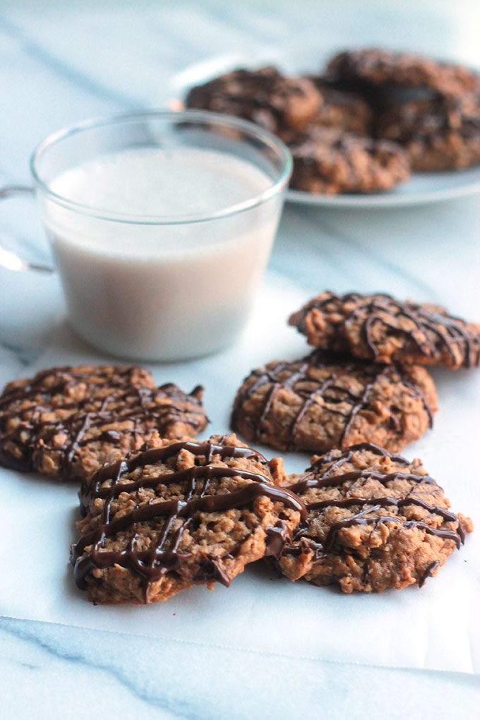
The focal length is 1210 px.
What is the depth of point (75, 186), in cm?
44.0
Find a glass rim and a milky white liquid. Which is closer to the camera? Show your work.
Glass rim: pixel (173, 118), depth ≈ 47.4 cm
Milky white liquid: pixel (161, 259), depth ≈ 40.9 cm
Depths: 40.9 < 47.4
Answer: milky white liquid
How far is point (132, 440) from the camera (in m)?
0.381
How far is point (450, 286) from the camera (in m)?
0.488
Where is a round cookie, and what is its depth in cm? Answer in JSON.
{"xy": [179, 519], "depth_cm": 33.9}
